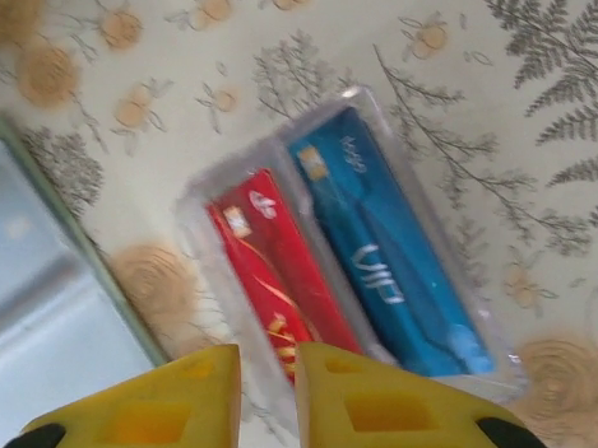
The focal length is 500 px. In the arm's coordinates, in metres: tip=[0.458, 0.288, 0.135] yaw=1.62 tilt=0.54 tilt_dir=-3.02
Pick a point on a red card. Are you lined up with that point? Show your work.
Red card: pixel (274, 264)
Where the gripper would land: (276, 300)
Offset right in the image ≈ 0.000 m
Offset up in the image ≈ 0.013 m
Image right, in the arm's axes = (cos(yaw), sin(yaw)) = (cos(1.62), sin(1.62)) = (-0.049, 0.999)
Image up, in the arm's axes = (-sin(yaw), cos(yaw)) = (-0.999, -0.049)
Move = offset right * image right + offset up * image up = 0.000 * (-0.049, 0.999) + 0.013 * (-0.999, -0.049) = (-0.013, -0.001) m
New position = tip + move = (0.458, 0.288) + (-0.013, -0.001) = (0.445, 0.287) m
Distance to move = sqrt((-0.013)^2 + (-0.001)^2) = 0.013 m
Lined up (within 0.02 m)? 0.013 < 0.02, so yes
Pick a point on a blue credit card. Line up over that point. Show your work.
Blue credit card: pixel (399, 279)
Where the gripper would land: (276, 300)
Offset right in the image ≈ 0.040 m
Offset up in the image ≈ 0.009 m
Image right, in the arm's axes = (cos(yaw), sin(yaw)) = (cos(1.62), sin(1.62)) = (-0.049, 0.999)
Image up, in the arm's axes = (-sin(yaw), cos(yaw)) = (-0.999, -0.049)
Move = offset right * image right + offset up * image up = 0.040 * (-0.049, 0.999) + 0.009 * (-0.999, -0.049) = (-0.011, 0.040) m
New position = tip + move = (0.458, 0.288) + (-0.011, 0.040) = (0.447, 0.328) m
Distance to move = sqrt((-0.011)^2 + 0.040^2) = 0.041 m
Lined up before the move (within 0.02 m)? 0.041 >= 0.02, so no
